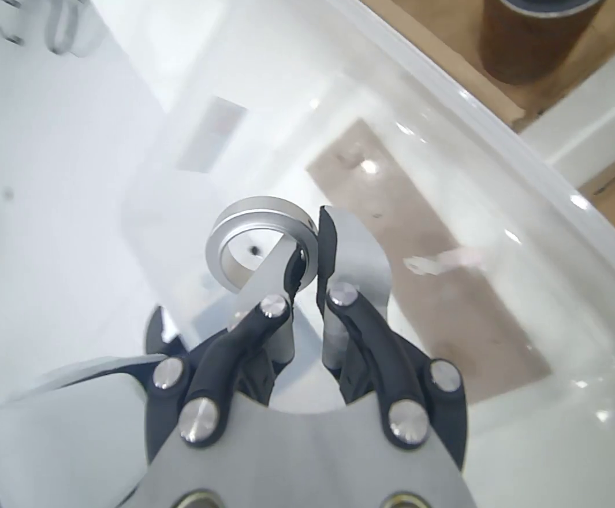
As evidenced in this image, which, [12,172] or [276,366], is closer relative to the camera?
[276,366]

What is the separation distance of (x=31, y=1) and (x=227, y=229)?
3624mm

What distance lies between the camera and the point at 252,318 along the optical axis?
0.084 metres

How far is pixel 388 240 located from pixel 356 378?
0.447 feet

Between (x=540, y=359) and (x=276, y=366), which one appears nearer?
(x=276, y=366)

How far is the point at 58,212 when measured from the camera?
1790 millimetres

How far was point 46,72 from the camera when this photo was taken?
72.65 inches

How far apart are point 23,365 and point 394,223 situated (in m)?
3.193

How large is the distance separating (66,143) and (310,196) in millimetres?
2358

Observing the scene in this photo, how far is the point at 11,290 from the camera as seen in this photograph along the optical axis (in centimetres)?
210.1

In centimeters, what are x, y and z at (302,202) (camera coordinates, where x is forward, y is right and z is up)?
(23.1, -0.4, 4.3)

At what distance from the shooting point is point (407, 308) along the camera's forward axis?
204mm

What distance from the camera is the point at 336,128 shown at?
0.678ft

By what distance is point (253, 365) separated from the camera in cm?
8.3

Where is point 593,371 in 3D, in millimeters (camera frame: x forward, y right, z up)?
(158, 174, -72)

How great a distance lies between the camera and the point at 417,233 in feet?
0.633

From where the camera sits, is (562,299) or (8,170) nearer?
(562,299)
